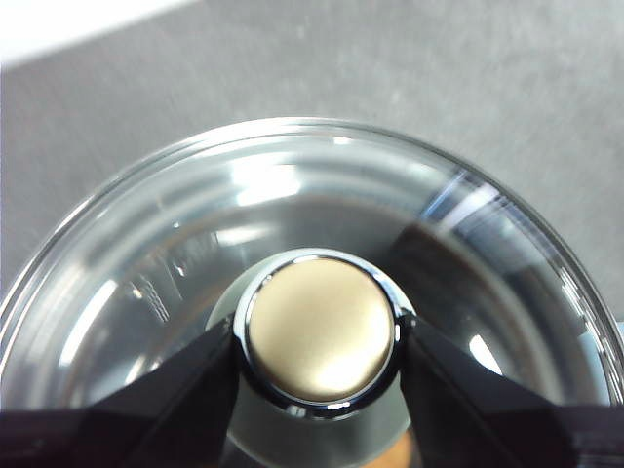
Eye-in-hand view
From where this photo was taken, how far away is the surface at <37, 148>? 41.9 centimetres
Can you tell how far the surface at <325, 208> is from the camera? 20.8 centimetres
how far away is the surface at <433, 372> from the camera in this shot 9.5 centimetres
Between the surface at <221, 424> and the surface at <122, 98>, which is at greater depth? the surface at <122, 98>
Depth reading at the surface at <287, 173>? 20.5 centimetres
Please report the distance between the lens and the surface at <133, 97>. 45.8 centimetres
